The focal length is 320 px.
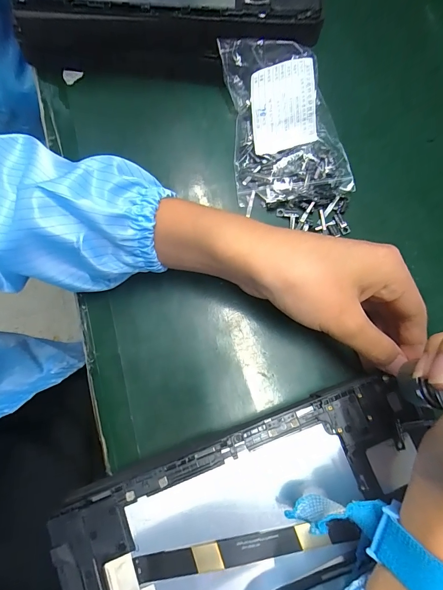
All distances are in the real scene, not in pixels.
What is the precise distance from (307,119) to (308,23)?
0.075 m

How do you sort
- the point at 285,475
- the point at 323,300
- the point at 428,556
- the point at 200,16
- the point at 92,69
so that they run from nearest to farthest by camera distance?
1. the point at 428,556
2. the point at 323,300
3. the point at 285,475
4. the point at 200,16
5. the point at 92,69

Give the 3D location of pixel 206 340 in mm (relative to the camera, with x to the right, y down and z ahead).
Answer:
(-11, 34, 241)

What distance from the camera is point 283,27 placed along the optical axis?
9.89 inches

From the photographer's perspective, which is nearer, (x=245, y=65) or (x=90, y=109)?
(x=245, y=65)

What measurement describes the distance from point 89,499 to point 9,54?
0.561m

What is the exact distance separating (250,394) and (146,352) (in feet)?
0.268

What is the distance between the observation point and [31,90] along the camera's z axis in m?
0.496

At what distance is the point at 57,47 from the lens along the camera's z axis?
0.274 metres

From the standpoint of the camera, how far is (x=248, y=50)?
0.864 ft

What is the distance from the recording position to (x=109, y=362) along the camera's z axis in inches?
9.28

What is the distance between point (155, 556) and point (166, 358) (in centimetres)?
11.6

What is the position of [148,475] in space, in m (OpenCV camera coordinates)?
(-0.045, 0.111, 0.198)

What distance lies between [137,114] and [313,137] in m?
0.173

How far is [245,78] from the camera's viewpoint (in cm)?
27.6

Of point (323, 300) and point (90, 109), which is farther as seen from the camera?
point (90, 109)

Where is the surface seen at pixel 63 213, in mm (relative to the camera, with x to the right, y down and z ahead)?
(-91, -47, 187)

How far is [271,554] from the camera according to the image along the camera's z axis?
0.188 meters

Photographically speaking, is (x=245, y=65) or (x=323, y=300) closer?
(x=323, y=300)

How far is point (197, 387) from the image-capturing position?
235mm

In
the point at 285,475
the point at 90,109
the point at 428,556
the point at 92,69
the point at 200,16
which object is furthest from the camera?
the point at 90,109

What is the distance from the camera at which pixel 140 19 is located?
24.0 centimetres

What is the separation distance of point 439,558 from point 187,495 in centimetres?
12.8
